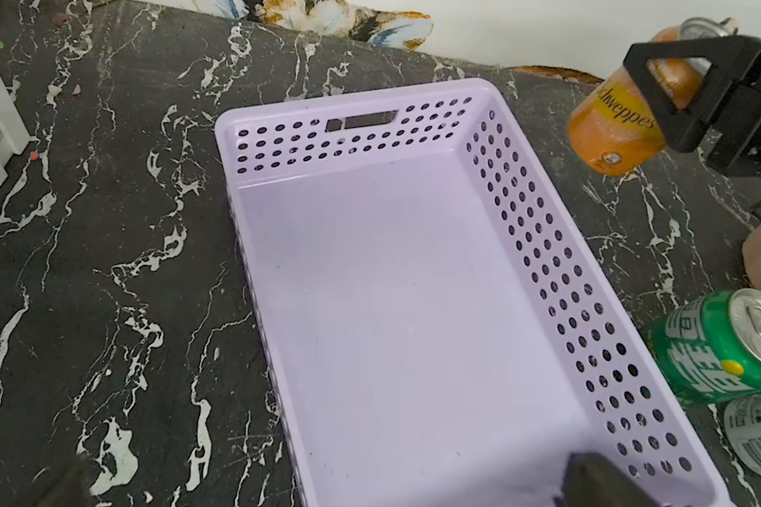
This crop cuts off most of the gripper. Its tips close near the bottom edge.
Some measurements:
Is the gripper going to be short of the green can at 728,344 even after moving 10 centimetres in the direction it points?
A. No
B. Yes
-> B
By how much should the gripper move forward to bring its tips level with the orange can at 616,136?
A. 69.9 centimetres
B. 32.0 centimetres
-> B
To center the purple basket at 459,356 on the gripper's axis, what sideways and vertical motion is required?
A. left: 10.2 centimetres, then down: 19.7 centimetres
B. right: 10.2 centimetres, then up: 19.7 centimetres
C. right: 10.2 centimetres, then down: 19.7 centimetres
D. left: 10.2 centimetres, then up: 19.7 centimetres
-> C
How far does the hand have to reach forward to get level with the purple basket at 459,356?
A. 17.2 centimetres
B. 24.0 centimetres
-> B
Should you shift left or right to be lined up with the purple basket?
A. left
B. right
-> B
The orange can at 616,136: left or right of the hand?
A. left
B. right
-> B
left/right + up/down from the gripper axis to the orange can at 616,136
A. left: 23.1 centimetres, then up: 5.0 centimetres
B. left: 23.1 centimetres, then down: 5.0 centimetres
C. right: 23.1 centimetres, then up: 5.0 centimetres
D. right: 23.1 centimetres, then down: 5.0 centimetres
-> D
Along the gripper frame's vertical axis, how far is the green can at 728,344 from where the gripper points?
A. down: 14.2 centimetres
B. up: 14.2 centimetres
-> A
